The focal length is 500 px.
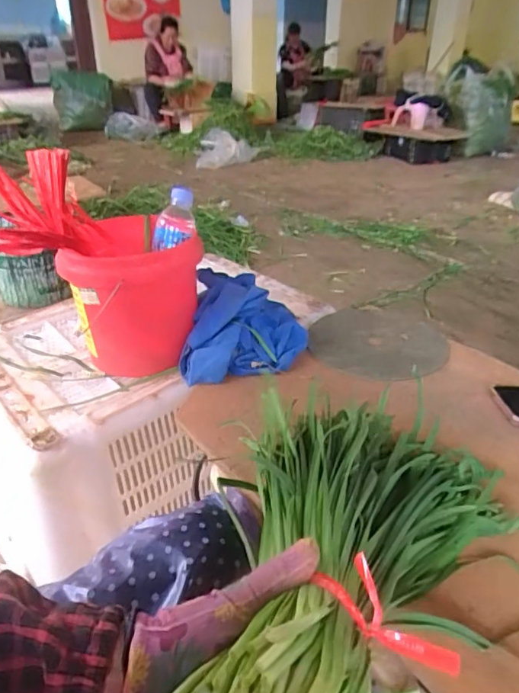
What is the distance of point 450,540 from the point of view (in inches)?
18.59

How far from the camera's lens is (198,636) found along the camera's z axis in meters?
0.30

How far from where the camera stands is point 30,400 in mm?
694

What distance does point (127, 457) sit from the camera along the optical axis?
2.233ft

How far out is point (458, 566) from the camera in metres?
0.46

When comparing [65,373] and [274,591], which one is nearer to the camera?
[274,591]

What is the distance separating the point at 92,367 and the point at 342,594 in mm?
569

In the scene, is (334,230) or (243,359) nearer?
(243,359)

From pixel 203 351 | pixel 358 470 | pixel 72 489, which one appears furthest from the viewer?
pixel 203 351

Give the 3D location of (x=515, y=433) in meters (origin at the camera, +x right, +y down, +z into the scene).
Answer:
(0.309, 0.104, 0.627)

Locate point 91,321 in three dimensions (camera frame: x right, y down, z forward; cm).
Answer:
(-24.0, -3.6, 70.5)

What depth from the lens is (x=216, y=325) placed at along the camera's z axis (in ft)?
2.45

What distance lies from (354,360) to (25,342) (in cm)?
55.5

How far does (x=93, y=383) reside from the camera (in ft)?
2.45

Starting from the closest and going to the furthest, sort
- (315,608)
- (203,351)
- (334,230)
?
(315,608)
(203,351)
(334,230)

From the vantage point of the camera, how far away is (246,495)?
0.53 meters

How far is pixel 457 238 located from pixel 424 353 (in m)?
1.88

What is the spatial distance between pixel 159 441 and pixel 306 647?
46.2cm

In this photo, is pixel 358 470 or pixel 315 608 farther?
pixel 358 470

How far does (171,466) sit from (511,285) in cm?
167.1

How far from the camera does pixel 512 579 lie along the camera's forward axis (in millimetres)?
452

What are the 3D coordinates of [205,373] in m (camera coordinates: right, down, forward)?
(-0.077, 0.037, 0.708)

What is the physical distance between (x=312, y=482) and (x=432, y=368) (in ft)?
1.24
